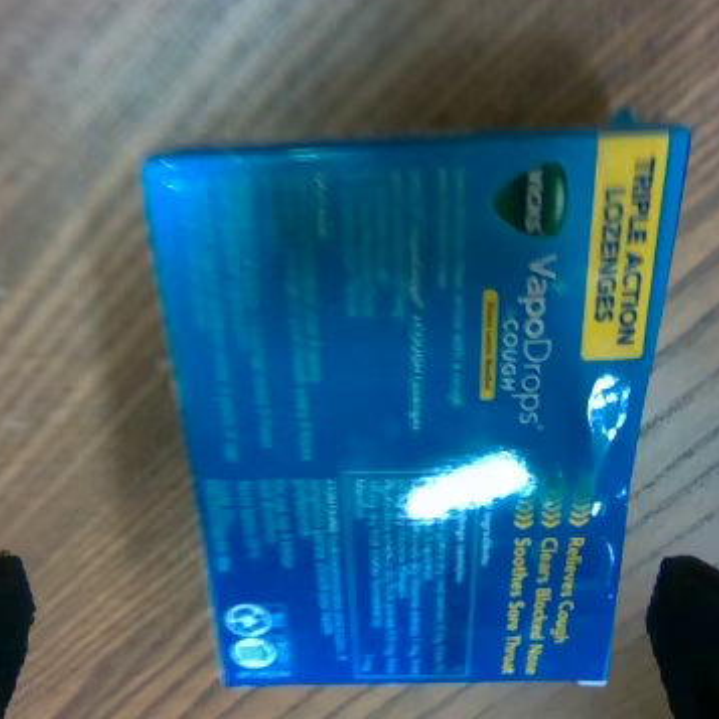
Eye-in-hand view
Operator: Is the blue box at [413, 282] sitting left or right of the fingertips?
Robot: Right.
Operator: Say whether I should move up or down, in my camera's view, to point at the blue box at [413, 282].
Robot: Up.
Operator: I'd like the distance from the camera to the blue box at [413, 282]. Measure in inches.
Robot: 4.0 inches.
